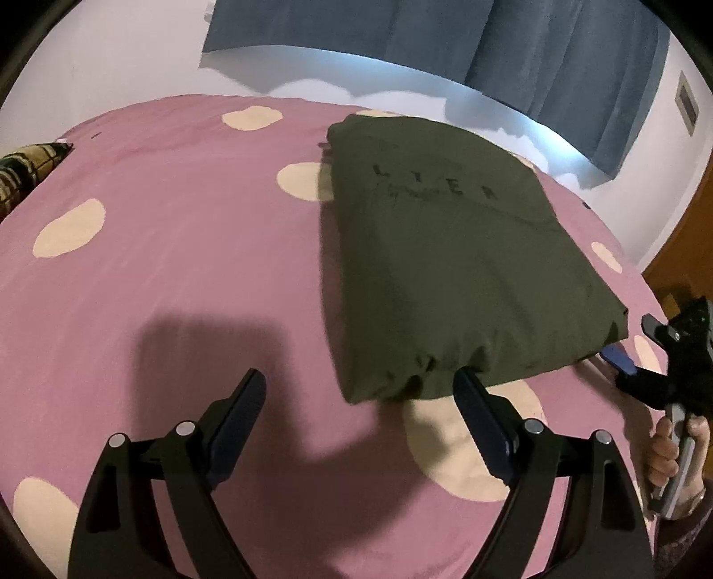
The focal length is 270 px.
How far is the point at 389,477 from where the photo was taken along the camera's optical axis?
11.1 cm

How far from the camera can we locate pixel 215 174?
0.231m

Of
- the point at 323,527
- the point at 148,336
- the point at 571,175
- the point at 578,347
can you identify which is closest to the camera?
the point at 323,527

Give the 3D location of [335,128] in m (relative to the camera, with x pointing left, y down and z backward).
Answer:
(0.030, -0.207, -0.287)

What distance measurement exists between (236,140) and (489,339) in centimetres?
35.7

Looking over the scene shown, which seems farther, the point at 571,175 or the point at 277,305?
the point at 571,175

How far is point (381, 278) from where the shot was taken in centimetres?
13.5

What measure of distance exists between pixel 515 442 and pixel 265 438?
0.105m

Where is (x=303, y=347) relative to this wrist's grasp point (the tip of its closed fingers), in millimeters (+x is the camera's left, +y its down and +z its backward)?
(31, -7, -17)

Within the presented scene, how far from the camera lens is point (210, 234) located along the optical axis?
181mm

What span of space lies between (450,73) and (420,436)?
788 millimetres

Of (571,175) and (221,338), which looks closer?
(221,338)

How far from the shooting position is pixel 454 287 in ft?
0.439

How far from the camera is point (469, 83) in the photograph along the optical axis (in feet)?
1.702

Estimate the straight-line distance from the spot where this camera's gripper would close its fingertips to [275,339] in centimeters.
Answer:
5.0

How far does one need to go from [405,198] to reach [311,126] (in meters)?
0.281

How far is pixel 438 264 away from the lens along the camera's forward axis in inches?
5.54

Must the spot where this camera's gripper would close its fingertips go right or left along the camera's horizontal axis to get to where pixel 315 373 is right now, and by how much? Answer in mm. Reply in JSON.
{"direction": "left", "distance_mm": 23}

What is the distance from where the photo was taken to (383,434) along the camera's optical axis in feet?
0.414

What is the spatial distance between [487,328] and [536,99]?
33.67 inches

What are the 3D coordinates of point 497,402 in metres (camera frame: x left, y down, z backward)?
(-0.049, 0.037, -0.082)

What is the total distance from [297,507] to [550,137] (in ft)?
3.752

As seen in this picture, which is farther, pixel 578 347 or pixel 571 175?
pixel 571 175

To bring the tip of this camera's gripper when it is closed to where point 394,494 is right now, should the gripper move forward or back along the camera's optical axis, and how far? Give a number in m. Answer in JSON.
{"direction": "back", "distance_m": 0.026}

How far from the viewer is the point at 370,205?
165mm

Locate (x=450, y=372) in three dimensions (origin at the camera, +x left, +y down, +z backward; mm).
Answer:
(-45, 37, -125)

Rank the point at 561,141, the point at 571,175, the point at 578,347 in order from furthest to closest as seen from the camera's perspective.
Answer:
1. the point at 571,175
2. the point at 561,141
3. the point at 578,347
